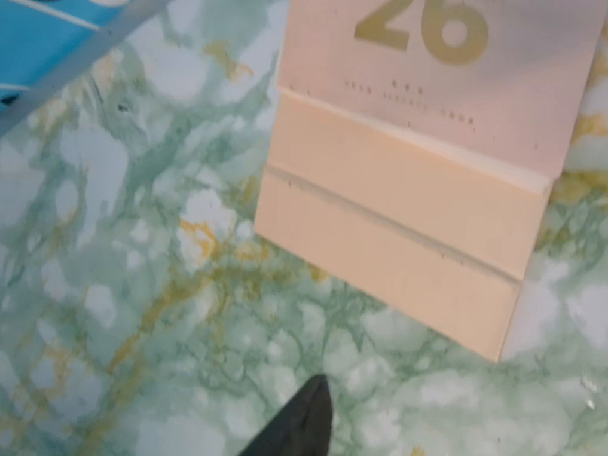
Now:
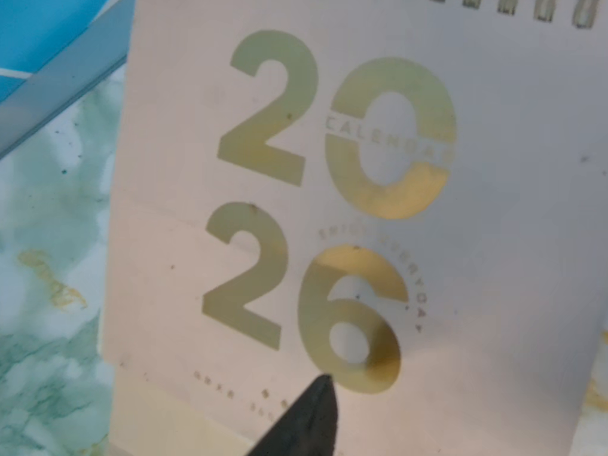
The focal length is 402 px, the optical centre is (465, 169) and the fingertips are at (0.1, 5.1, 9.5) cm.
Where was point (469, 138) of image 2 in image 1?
out of view
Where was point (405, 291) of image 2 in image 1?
out of view
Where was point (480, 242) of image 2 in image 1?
out of view
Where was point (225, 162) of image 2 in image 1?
out of view
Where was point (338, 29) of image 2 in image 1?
out of view
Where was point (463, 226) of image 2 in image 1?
out of view
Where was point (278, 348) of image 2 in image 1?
[406, 49]
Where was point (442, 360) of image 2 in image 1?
[515, 29]
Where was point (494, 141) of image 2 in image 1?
out of view
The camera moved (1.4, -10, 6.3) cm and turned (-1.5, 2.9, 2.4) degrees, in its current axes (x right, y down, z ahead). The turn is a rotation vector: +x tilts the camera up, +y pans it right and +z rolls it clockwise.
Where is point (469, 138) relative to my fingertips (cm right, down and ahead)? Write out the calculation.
Match in image 1: out of view, so can't triangulate
Depth ≈ 9.5 cm
Right of the camera = (x - centre x) * depth / focal length = (469 - 465) * 9.5 / 402 = 0.1 cm
Down from the camera = (y - centre y) * depth / focal length = (138 - 169) * 9.5 / 402 = -0.7 cm
From the fingertips = (right, down, depth) - fingertips = (0.1, -0.7, 9.5) - (0.1, 5.1, 9.5) = (0.0, -5.8, 0.0) cm
Is that point where the fingertips would close? no
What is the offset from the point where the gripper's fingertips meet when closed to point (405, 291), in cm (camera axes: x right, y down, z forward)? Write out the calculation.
Match in image 1: out of view, so can't triangulate
Depth ≈ 10.3 cm
Right of the camera ≈ -1.5 cm
Down from the camera ≈ 2.9 cm
From the fingertips = (right, down, depth) - fingertips = (-1.5, 2.9, 10.3) - (0.1, 5.1, 9.5) = (-1.6, -2.2, 0.8) cm
Is that point where the fingertips would close? no
